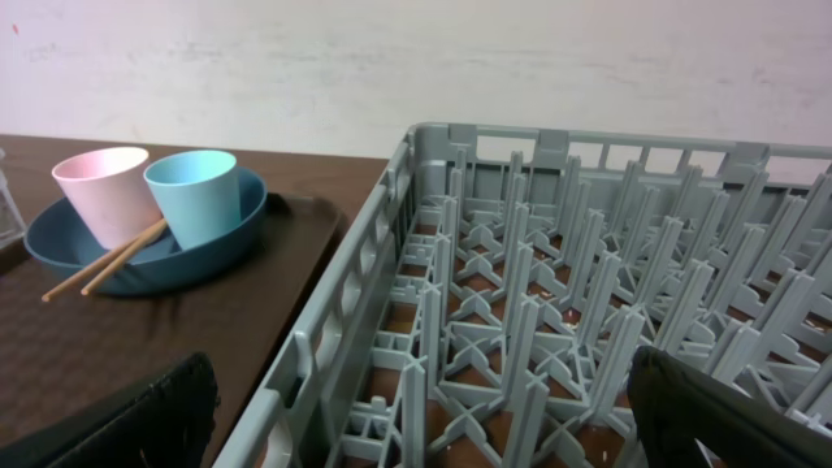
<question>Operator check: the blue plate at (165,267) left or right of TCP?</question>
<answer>Left.</answer>
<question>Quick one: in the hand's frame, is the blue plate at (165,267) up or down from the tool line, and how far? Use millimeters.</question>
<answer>Down by 92 mm.</answer>
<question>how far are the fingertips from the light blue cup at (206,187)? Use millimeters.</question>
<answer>Roughly 321 mm.</answer>
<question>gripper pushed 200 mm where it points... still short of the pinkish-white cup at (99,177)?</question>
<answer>Yep.</answer>
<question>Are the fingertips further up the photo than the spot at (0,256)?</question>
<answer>Nope.</answer>
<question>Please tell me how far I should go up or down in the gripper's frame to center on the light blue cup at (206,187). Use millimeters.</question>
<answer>Down by 42 mm.</answer>
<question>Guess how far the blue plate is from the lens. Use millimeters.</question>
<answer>Roughly 333 mm.</answer>
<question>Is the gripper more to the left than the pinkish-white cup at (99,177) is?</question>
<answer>Nope.</answer>
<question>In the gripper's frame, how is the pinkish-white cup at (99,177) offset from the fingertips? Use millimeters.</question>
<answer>Left by 268 mm / down by 34 mm / forward by 269 mm.</answer>
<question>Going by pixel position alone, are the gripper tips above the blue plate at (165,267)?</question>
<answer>Nope.</answer>
